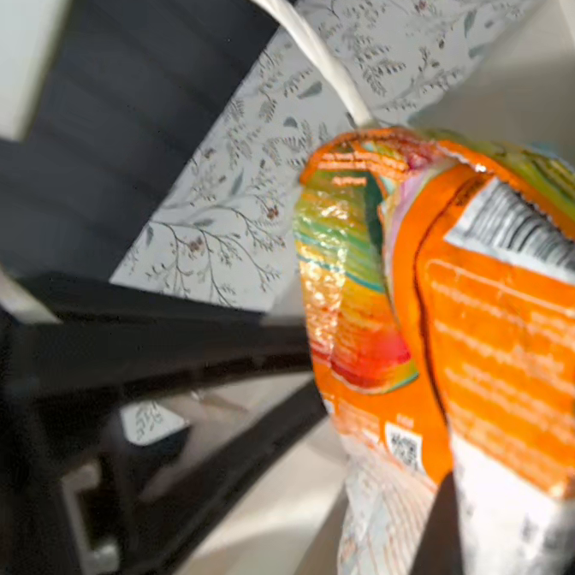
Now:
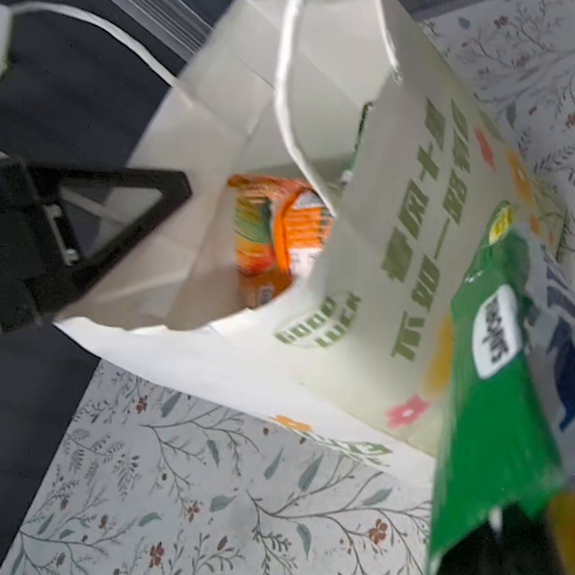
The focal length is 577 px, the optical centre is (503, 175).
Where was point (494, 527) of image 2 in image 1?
on the gripper
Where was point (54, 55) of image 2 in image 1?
out of view
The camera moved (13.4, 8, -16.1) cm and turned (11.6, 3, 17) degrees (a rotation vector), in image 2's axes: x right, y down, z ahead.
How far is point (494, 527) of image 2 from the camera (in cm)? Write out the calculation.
In image 1: it moves with the camera, so can't triangulate
Depth ≈ 7.7 cm
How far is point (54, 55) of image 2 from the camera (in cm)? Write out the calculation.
In image 1: out of view, so can't triangulate
Depth ≈ 73.9 cm
